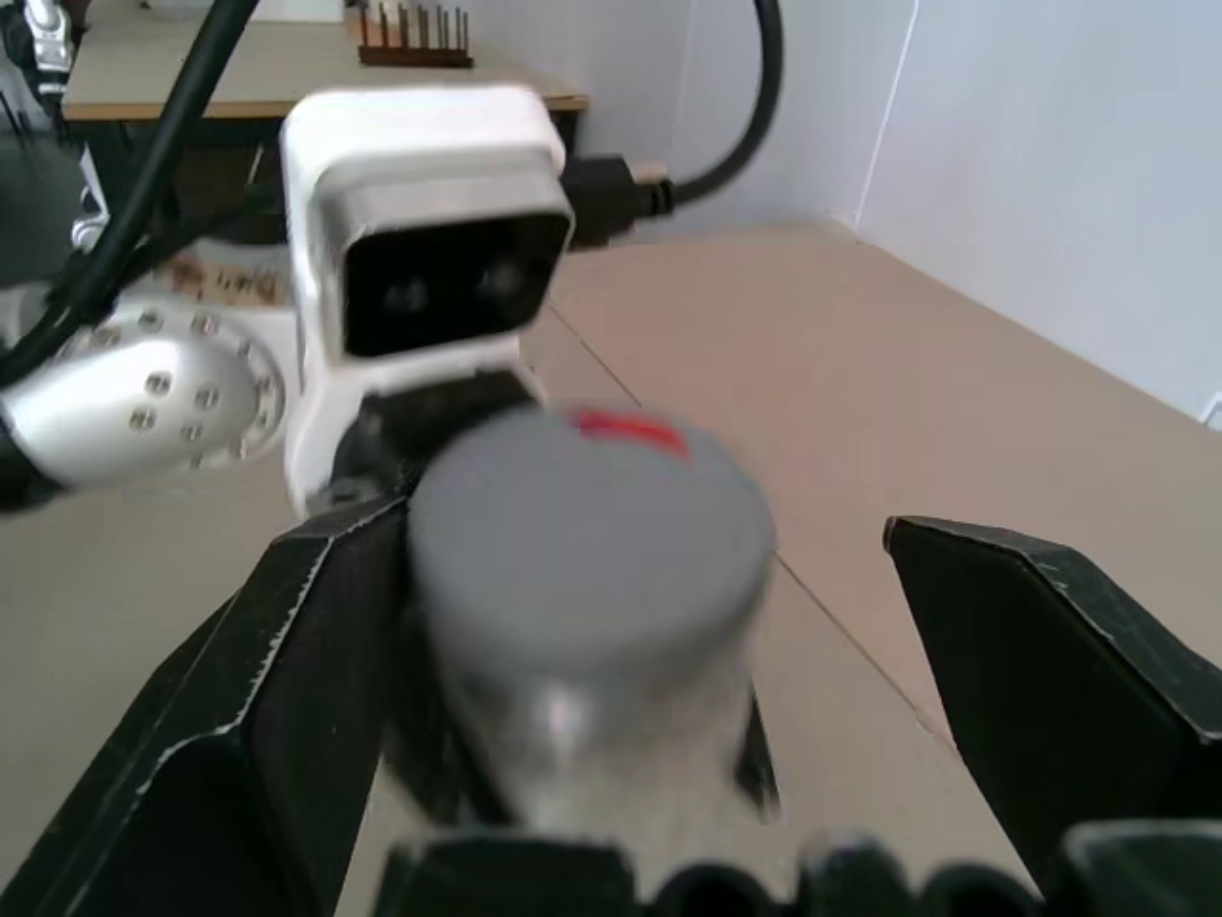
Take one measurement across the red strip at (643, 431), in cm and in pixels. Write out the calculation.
Physical size ≈ 1.7 cm
Edges: (574, 416), (686, 441)
Size in the image = √((686 - 574)² + (441 - 416)²) = 115 px
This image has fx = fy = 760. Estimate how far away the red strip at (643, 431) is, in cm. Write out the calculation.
Distance from the camera = focal length × physical size / size in the image = 760 × 1.7 / 115 = 11.2 cm
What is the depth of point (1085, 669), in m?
0.066
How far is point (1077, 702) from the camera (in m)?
0.067
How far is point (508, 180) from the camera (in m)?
0.123
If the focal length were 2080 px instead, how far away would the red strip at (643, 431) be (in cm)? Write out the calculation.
Distance from the camera = focal length × physical size / size in the image = 2080 × 1.7 / 115 = 30.7 cm
